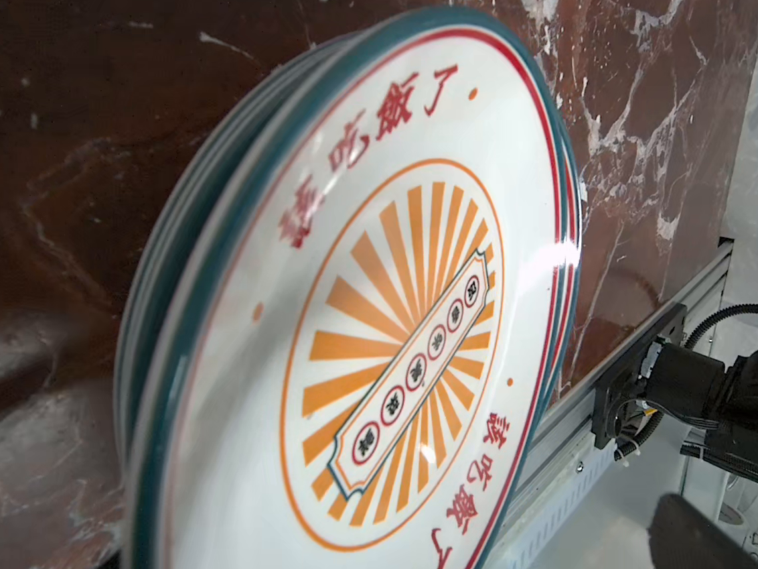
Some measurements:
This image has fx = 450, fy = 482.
With respect to the gripper tips, the lateral displacement of the top round plate located at column 349, row 386 is 2 centimeters to the left.
Looking through the camera, the top round plate located at column 349, row 386 is about 13 centimeters away.
